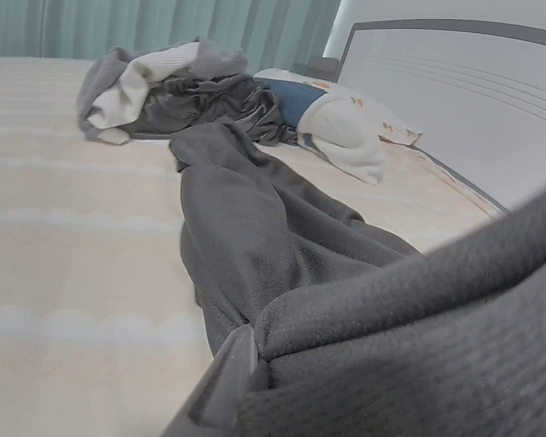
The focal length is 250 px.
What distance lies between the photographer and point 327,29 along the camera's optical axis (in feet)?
4.182

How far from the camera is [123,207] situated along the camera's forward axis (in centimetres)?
16.3

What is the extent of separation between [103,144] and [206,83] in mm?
141

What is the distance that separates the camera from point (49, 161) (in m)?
0.173

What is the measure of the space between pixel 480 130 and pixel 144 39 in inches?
61.97

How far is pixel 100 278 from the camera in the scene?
11.4cm

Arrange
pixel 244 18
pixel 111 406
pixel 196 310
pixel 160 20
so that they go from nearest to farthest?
1. pixel 111 406
2. pixel 196 310
3. pixel 160 20
4. pixel 244 18

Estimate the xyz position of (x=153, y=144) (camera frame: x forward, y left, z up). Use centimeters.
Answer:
(26.2, 13.8, 8.5)

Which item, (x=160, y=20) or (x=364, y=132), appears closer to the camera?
(x=364, y=132)

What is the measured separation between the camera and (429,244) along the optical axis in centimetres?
25.8

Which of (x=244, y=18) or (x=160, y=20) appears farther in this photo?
(x=244, y=18)

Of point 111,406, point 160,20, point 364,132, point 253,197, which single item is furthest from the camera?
point 160,20

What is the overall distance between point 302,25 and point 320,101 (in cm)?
136.0

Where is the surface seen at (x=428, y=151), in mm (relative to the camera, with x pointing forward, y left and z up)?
(650, -462, 191)

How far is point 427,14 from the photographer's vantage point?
614mm

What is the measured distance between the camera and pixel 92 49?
3.331ft

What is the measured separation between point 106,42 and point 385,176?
157.3 cm

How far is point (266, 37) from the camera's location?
1260 mm

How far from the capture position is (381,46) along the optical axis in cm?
82.8

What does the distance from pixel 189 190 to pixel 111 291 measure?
8.5 cm

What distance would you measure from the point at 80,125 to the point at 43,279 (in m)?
0.197

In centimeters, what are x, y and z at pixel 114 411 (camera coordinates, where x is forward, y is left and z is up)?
(7.0, 5.9, -7.5)

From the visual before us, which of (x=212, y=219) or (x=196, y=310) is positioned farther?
(x=212, y=219)
